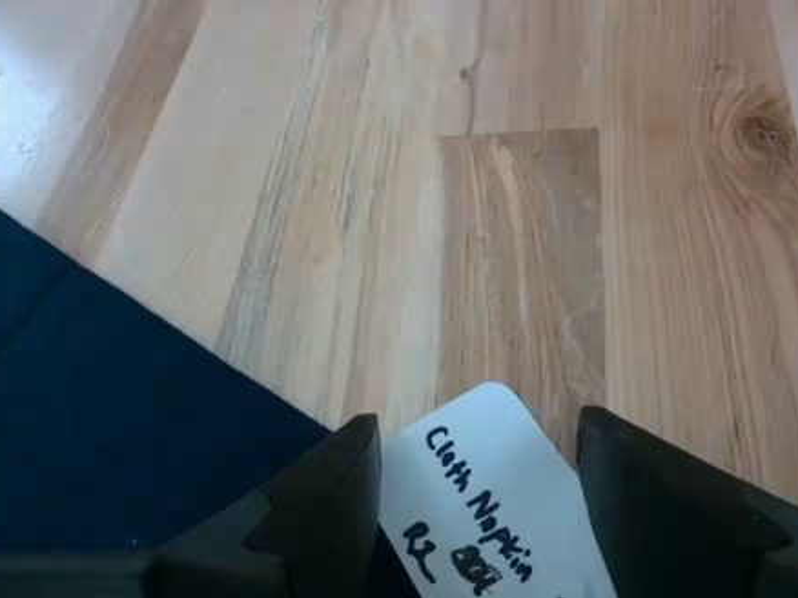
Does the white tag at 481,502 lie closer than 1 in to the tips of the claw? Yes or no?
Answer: yes
